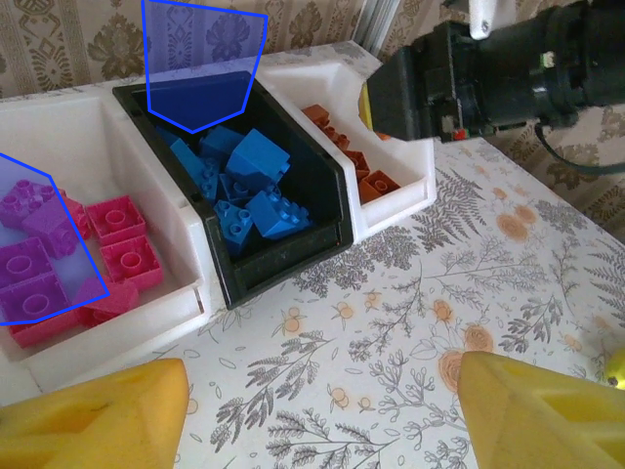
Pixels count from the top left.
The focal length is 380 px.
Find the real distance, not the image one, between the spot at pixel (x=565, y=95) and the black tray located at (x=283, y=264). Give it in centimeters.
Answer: 19.9 cm
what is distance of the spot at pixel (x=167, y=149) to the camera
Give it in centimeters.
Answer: 25.7 cm
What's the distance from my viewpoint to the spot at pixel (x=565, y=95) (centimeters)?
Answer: 19.7 cm
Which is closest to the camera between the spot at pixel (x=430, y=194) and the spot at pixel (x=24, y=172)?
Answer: the spot at pixel (x=24, y=172)
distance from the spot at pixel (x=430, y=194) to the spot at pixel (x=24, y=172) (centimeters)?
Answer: 34.3 cm
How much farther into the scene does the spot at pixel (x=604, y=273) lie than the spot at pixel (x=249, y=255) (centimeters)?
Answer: 15.4 cm
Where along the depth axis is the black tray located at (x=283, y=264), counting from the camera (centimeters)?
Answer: 28.0 cm
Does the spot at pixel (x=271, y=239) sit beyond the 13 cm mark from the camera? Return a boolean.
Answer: true
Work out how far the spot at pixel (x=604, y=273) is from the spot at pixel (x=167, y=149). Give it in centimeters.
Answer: 48.5 cm
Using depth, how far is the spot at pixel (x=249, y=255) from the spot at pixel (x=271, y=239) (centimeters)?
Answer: 2.1 cm
